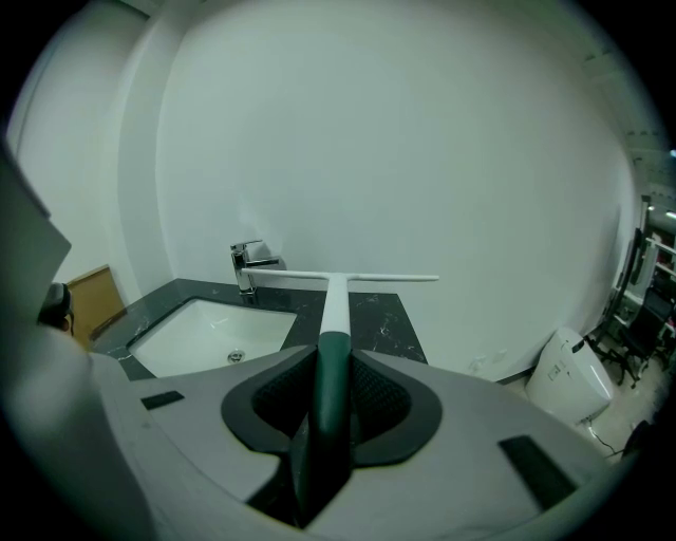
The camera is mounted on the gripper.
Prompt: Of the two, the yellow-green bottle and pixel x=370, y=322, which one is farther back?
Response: This image doesn't seem to have a yellow-green bottle in it.

Prompt: Work out how far pixel x=330, y=372 is from the camera's viewpoint. I need it in centimetres.
Response: 9.2 cm.

Prompt: distance from camera to the squeegee (centimetres)?
Response: 13.6 cm.

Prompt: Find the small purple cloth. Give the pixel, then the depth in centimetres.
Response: I don't see a small purple cloth.

Prompt: whats closer to the camera pixel x=228, y=215 or pixel x=326, y=130
Response: Pixel x=326, y=130.

